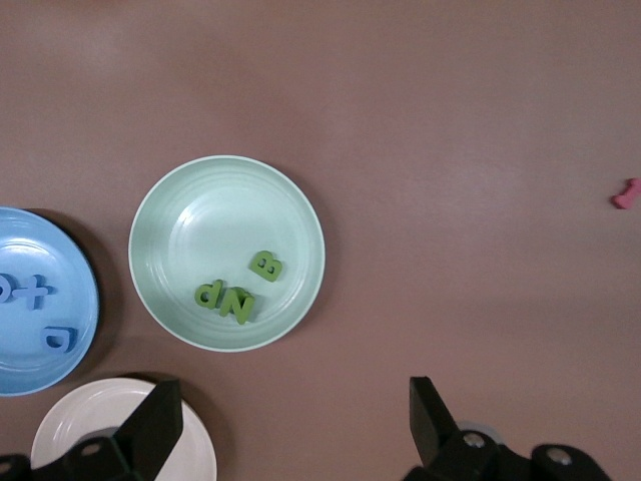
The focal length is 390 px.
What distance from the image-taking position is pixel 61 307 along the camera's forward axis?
0.417m

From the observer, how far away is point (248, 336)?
1.329ft

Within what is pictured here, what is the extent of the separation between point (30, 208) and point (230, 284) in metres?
0.233

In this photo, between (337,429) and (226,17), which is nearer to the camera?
(226,17)

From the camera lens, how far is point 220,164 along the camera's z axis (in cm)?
38.8

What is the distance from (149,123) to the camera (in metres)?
0.405

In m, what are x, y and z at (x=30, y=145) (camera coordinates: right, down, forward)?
(-0.312, -0.103, 0.410)

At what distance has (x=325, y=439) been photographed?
0.429 metres

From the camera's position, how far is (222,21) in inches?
15.60

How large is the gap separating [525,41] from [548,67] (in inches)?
1.41

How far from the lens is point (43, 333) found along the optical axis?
0.413 metres

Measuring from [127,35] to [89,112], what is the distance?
9.0cm

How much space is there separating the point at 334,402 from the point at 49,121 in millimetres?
429

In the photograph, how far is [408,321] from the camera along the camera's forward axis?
41.7 centimetres

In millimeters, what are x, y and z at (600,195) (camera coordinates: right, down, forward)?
(293, -49, 404)

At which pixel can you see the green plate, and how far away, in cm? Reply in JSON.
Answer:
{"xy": [200, 210], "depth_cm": 40.7}
